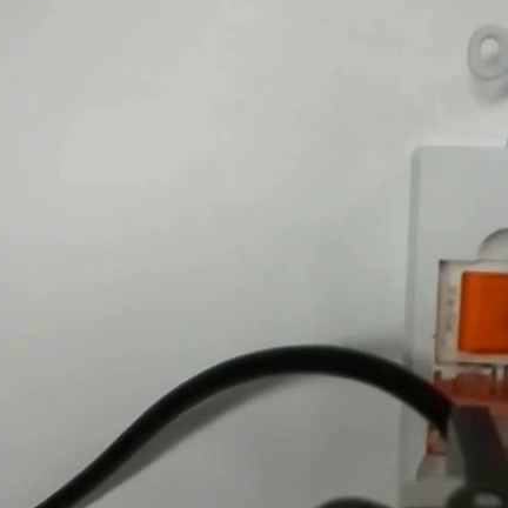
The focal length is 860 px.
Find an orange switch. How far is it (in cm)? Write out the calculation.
Position in the image: (507, 298)
Edges: (503, 354), (506, 273)
Span in the image = √((506 − 503)² + (354 − 273)²) = 81 px
Physical span ≈ 2.0 cm
Depth = focal length × physical span / span in the image = 860 × 2.0 / 81 = 21.2 cm
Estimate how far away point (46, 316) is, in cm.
26.4
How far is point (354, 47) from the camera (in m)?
0.234
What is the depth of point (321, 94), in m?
0.238
